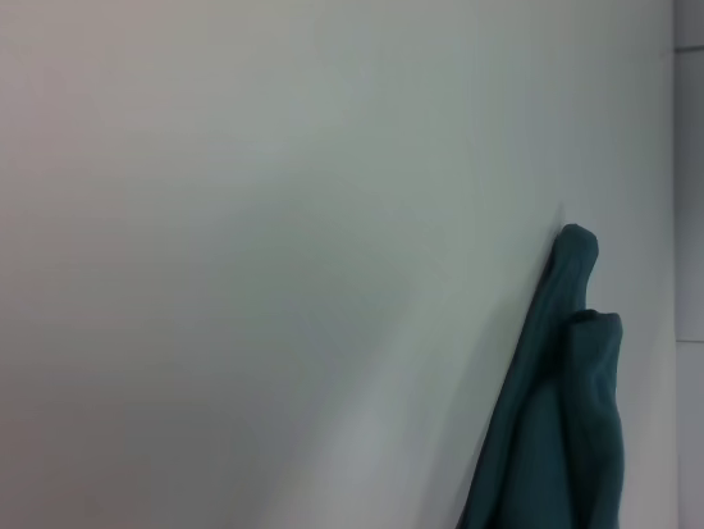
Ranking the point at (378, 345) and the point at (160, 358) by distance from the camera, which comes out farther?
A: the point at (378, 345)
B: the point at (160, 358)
A
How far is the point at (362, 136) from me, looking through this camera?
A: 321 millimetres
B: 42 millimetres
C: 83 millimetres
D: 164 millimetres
D
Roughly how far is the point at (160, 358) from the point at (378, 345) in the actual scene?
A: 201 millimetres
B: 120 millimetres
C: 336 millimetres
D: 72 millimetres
D
